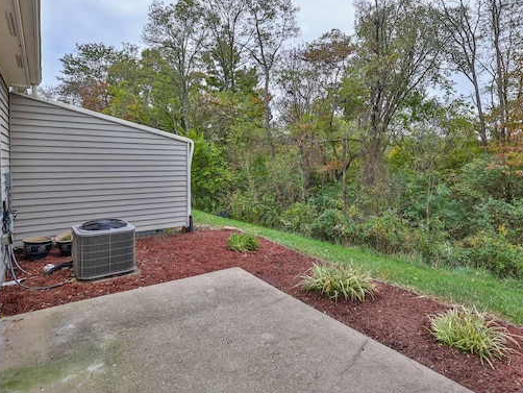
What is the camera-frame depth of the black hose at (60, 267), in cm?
359.8
